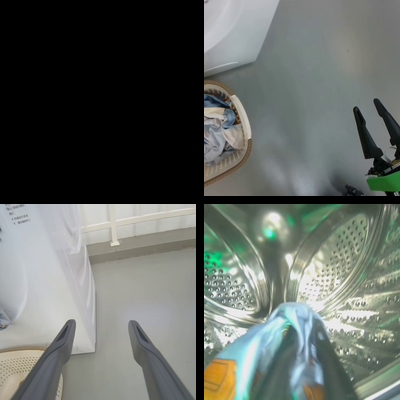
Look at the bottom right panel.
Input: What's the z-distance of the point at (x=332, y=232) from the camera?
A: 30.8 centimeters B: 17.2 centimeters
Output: A
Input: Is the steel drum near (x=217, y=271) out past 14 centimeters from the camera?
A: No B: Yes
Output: B
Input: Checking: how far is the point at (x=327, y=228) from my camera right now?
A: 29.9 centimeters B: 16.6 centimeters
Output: A
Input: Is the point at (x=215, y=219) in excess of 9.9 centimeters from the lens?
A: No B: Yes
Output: B
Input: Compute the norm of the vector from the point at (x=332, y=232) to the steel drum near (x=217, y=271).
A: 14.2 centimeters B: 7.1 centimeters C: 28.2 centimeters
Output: C
